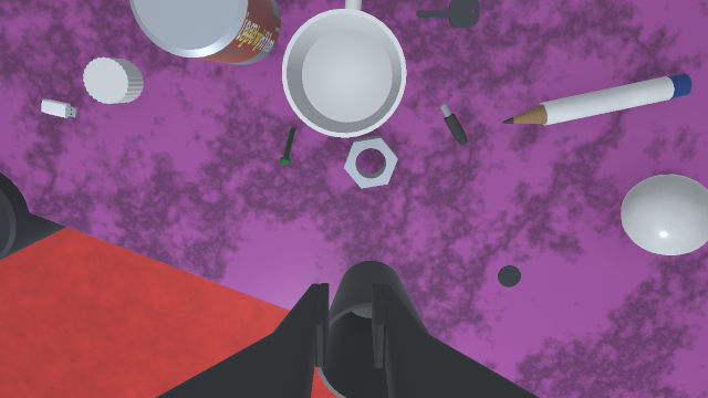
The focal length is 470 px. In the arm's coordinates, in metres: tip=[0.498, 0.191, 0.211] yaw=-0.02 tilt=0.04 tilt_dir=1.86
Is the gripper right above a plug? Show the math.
Plug: at (454, 125)
Where the gripper would land: (355, 155)
Gap right in the image: about 0.080 m
Gap up in the image: about 0.023 m
Image right, in the arm's axes = (cos(yaw), sin(yaw)) = (cos(-0.02), sin(-0.02)) = (1.000, -0.020)
Image up, in the arm's axes = (-sin(yaw), cos(yaw)) = (0.020, 1.000)
Move = gap right * image right + gap up * image up = 0.080 * (1.000, -0.020) + 0.023 * (0.020, 1.000) = (0.080, 0.021) m
Target = tip + move = (0.498, 0.191) + (0.080, 0.021) = (0.578, 0.212) m
Distance to move = sqrt(0.080^2 + 0.021^2) = 0.083 m
Lined up (within 0.02 m)? 0.083 >= 0.02, so no
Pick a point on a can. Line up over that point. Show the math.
Can: at (211, 28)
Where the gripper would land: (355, 155)
Gap right in the image: about -0.080 m
Gap up in the image: about 0.085 m
Image right, in the arm's axes = (cos(yaw), sin(yaw)) = (cos(-0.02), sin(-0.02)) = (1.000, -0.020)
Image up, in the arm's axes = (-sin(yaw), cos(yaw)) = (0.020, 1.000)
Move = gap right * image right + gap up * image up = -0.080 * (1.000, -0.020) + 0.085 * (0.020, 1.000) = (-0.078, 0.087) m
Target = tip + move = (0.498, 0.191) + (-0.078, 0.087) = (0.420, 0.278) m
Distance to move = sqrt((-0.078)^2 + 0.087^2) = 0.117 m
Lined up to begin with (within 0.02 m)? 0.117 >= 0.02, so no
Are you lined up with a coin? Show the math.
Coin: at (509, 275)
Where the gripper would land: (355, 155)
Gap right in the image: about 0.139 m
Gap up in the image: about -0.112 m
Image right, in the arm's axes = (cos(yaw), sin(yaw)) = (cos(-0.02), sin(-0.02)) = (1.000, -0.020)
Image up, in the arm's axes = (-sin(yaw), cos(yaw)) = (0.020, 1.000)
Move = gap right * image right + gap up * image up = 0.139 * (1.000, -0.020) + (-0.112) * (0.020, 1.000) = (0.137, -0.115) m
Target = tip + move = (0.498, 0.191) + (0.137, -0.115) = (0.635, 0.076) m
Distance to move = sqrt(0.137^2 + (-0.115)^2) = 0.179 m
Lined up (within 0.02 m)? 0.179 >= 0.02, so no
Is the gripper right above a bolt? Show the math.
Bolt: at (288, 147)
Where the gripper would land: (355, 155)
Gap right in the image: about -0.057 m
Gap up in the image: about 0.004 m
Image right, in the arm's axes = (cos(yaw), sin(yaw)) = (cos(-0.02), sin(-0.02)) = (1.000, -0.020)
Image up, in the arm's axes = (-sin(yaw), cos(yaw)) = (0.020, 1.000)
Move = gap right * image right + gap up * image up = -0.057 * (1.000, -0.020) + 0.004 * (0.020, 1.000) = (-0.057, 0.005) m
Target = tip + move = (0.498, 0.191) + (-0.057, 0.005) = (0.441, 0.196) m
Distance to move = sqrt((-0.057)^2 + 0.005^2) = 0.057 m
Lined up (within 0.02 m)? 0.057 >= 0.02, so no
